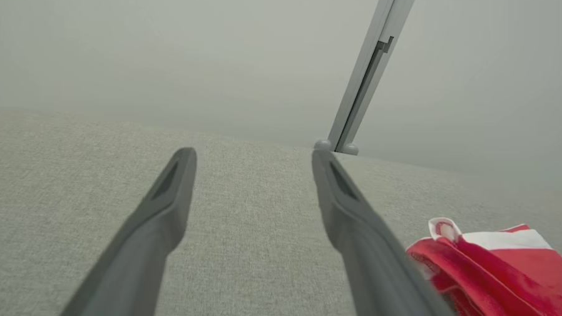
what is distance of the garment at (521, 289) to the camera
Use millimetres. 214 mm
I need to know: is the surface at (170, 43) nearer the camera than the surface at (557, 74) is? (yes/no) Yes
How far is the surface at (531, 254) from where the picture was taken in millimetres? 281 mm
